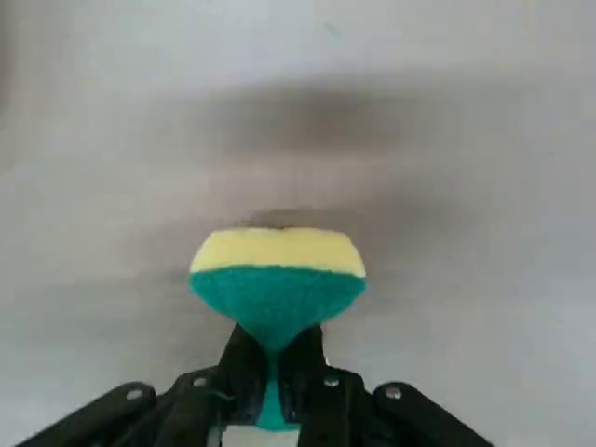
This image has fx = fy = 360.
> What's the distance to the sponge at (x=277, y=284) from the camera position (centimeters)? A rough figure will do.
13 centimeters.
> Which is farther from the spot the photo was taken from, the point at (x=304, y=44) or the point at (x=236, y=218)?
The point at (x=236, y=218).
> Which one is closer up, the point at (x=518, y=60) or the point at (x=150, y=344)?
The point at (x=518, y=60).
